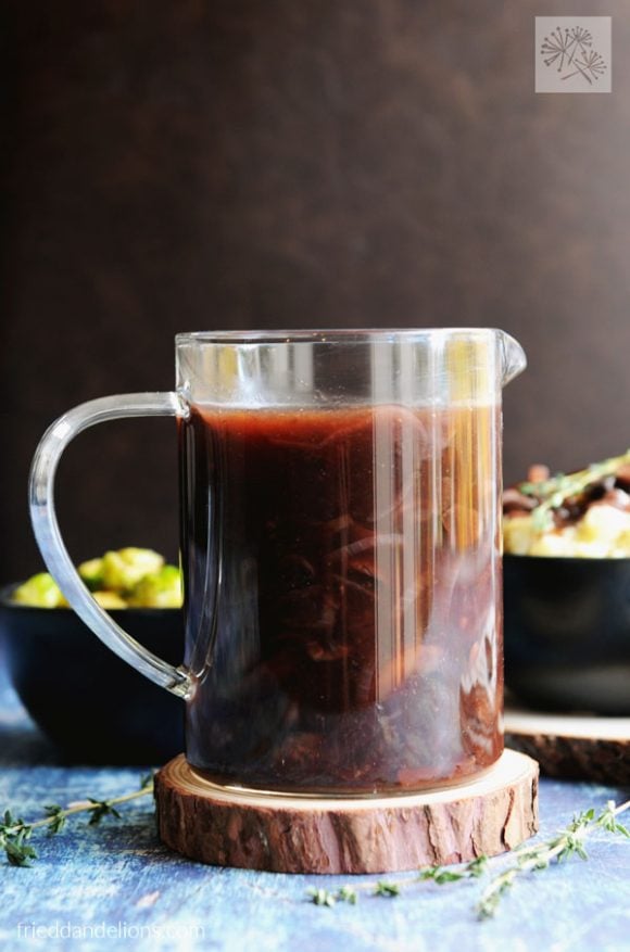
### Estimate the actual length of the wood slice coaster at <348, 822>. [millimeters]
About 100 millimetres, I think.

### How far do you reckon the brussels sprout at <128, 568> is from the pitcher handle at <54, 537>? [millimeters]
Around 154 millimetres, point to point.

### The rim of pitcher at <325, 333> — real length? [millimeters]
85 millimetres or so.

